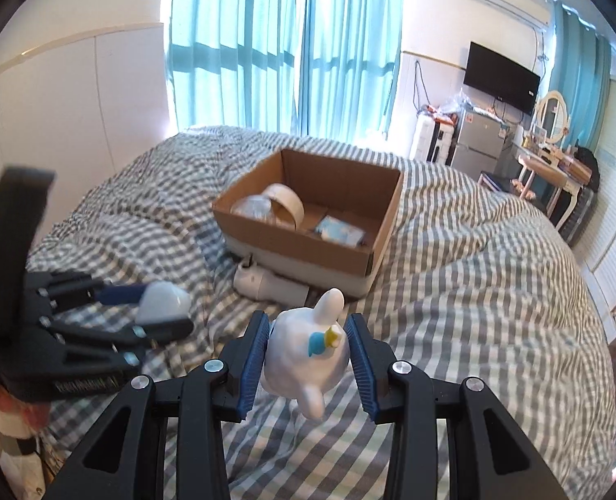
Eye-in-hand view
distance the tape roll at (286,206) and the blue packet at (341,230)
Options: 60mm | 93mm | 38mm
93mm

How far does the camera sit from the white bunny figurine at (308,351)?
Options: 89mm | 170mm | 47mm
89mm

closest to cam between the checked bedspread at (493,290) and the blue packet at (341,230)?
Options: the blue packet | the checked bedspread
the checked bedspread

